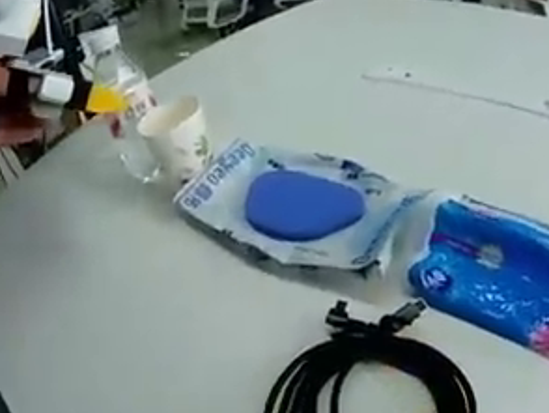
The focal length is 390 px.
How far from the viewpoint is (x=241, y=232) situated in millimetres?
310

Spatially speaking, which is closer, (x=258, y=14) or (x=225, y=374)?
(x=225, y=374)

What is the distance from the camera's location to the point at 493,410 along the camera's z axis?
169 mm

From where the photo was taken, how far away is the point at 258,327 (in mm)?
252

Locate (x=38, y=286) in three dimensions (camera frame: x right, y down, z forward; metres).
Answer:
(-0.247, 0.071, 0.348)

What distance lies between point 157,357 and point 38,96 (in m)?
0.239

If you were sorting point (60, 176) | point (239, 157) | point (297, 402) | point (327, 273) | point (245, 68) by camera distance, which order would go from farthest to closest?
point (245, 68) > point (60, 176) > point (239, 157) > point (327, 273) > point (297, 402)

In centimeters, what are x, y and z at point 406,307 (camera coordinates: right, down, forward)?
(7.5, 5.8, 21.3)

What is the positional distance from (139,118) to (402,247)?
278mm

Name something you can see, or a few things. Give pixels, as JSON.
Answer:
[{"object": "coiled black cable", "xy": [370, 402]}, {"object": "clear packet", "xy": [297, 206]}]

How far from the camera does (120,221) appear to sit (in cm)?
38.8

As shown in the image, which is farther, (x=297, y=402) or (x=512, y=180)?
(x=512, y=180)

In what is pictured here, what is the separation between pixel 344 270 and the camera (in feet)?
0.815

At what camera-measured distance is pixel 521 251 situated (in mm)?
219

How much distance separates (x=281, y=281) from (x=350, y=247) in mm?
55

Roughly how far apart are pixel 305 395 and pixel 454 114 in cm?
34.8

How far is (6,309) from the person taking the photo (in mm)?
337

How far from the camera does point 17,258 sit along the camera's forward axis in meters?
0.398
